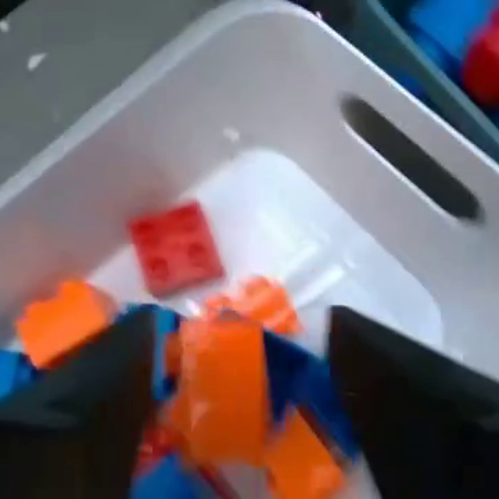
The side-to-side move that centers the gripper on the orange block located at [225, 388] is 3 mm to the left.
For the fingers to line up with the white bin located at [447, 283], the hand should shift 84 mm to the right.
The along-axis distance from the fingertips to the white bin located at [447, 283] works out to 60 mm.
